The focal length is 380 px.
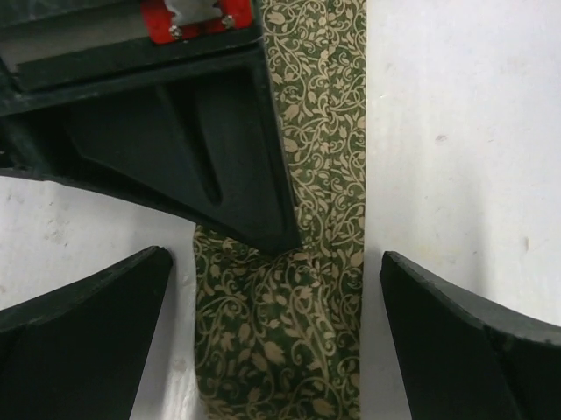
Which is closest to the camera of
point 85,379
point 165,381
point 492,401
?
point 492,401

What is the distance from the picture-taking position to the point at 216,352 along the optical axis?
129mm

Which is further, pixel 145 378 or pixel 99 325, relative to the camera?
pixel 145 378

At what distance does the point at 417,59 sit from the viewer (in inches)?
7.03

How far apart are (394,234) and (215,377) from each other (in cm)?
8.9

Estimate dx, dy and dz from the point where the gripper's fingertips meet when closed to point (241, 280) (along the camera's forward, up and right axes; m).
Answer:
(-0.011, -0.007, -0.011)

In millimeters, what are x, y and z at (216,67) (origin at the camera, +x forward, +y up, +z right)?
(77, 29, -13)

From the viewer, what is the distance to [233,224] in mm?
124

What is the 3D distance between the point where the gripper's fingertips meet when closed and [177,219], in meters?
0.043

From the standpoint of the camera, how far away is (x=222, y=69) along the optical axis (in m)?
0.078

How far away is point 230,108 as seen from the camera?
97mm

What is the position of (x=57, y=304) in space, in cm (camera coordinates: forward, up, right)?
(8.8, -2.2, -5.2)

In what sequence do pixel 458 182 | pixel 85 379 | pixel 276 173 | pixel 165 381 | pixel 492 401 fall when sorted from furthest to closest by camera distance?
pixel 458 182 → pixel 165 381 → pixel 276 173 → pixel 85 379 → pixel 492 401

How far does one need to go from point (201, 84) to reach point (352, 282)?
0.097m

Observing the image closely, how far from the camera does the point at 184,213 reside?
119 millimetres

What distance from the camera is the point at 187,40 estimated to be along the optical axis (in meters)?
0.073

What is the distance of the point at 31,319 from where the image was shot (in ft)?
0.253

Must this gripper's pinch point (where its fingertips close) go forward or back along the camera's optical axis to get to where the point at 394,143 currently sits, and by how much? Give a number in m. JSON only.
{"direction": "forward", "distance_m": 0.019}

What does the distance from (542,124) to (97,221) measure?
201mm

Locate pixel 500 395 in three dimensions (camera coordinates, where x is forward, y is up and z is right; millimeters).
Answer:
(62, -31, 37)

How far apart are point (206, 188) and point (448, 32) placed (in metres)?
0.147

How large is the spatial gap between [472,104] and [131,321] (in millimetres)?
168

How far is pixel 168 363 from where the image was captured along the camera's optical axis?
144mm

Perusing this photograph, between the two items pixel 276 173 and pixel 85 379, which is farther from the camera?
pixel 276 173

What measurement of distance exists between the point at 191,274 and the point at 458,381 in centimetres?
10.5

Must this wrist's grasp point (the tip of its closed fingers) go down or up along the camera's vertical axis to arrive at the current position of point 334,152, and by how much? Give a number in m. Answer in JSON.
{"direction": "up", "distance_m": 0.043}
